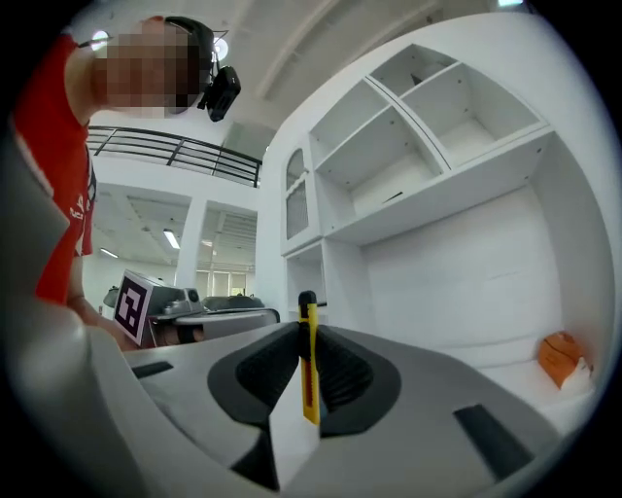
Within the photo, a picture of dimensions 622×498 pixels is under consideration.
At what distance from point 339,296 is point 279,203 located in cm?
123.9

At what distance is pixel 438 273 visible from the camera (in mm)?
369

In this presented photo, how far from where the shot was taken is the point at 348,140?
17.61 inches

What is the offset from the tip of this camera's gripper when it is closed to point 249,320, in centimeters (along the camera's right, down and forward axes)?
(-5.1, 1.4, 1.3)

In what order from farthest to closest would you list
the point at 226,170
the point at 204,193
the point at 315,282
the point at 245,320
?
the point at 226,170
the point at 204,193
the point at 315,282
the point at 245,320

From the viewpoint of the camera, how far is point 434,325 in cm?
34.6

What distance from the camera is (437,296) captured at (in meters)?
0.360

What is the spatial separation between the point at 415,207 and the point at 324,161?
393 mm

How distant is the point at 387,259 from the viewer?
20.60 inches

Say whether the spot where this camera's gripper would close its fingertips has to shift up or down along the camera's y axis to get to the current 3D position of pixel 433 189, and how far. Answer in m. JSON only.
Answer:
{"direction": "up", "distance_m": 0.176}

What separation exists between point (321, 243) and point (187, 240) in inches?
68.87

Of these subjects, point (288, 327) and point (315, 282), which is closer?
point (288, 327)

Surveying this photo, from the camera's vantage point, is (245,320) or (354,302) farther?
(354,302)

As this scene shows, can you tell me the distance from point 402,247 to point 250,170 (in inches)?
112.04

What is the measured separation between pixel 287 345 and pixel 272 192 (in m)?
1.804

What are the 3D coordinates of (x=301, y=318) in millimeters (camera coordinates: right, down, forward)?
(-8, 53, 103)

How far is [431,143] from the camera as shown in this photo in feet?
0.753

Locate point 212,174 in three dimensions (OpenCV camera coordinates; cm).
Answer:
(-170.5, -124.3, 206.2)

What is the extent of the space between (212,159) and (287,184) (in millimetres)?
2433

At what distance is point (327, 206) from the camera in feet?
1.783

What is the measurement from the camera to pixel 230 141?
101.39 inches

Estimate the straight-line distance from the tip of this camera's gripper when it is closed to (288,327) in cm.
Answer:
1.5

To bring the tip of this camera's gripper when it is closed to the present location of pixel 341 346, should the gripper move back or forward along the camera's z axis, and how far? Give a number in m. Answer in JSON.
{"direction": "back", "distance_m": 0.033}

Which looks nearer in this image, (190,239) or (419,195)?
(419,195)

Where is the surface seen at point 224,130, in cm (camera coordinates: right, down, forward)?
(-191.7, -255.8, 242.2)

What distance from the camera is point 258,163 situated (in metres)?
2.515

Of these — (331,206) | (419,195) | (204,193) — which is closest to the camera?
(419,195)
